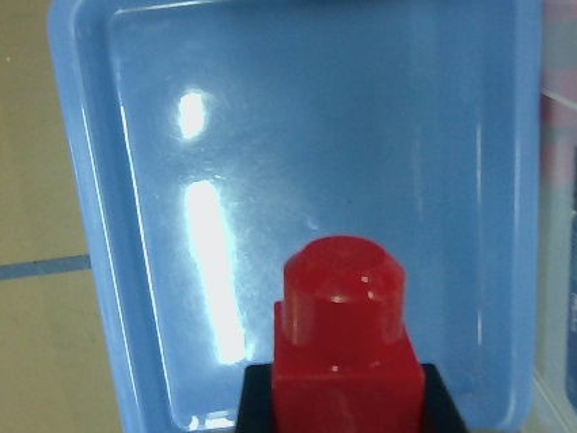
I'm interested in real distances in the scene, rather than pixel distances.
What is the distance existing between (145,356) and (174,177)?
119 millimetres

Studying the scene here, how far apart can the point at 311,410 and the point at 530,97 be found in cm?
27.6

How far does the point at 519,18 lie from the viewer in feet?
1.10

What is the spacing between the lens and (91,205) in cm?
36.0

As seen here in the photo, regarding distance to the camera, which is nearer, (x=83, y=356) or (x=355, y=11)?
(x=355, y=11)

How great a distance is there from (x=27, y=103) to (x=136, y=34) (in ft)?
0.25

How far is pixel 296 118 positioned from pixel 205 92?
0.06m

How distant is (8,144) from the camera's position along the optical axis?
1.216 feet

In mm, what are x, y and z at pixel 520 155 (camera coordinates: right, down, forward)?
(134, -35, 362)

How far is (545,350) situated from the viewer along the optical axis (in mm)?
404

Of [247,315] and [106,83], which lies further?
[247,315]

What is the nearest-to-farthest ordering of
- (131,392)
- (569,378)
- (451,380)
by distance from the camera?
(569,378) → (131,392) → (451,380)

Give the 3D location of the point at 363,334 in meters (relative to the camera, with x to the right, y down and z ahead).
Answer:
(0.016, 0.025, 0.134)

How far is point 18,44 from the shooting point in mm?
352

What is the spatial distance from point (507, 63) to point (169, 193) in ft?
0.70

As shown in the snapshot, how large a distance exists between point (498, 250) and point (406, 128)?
0.10 metres

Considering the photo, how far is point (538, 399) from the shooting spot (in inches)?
16.09

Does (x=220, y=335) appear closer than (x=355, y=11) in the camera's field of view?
No

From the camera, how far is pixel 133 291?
1.296 feet

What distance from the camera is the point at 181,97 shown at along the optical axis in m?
0.37

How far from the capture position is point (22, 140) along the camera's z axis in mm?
370

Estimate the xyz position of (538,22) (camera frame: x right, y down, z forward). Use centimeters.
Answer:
(13.6, -10.6, 33.7)

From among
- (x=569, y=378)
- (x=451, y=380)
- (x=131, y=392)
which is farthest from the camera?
(x=451, y=380)
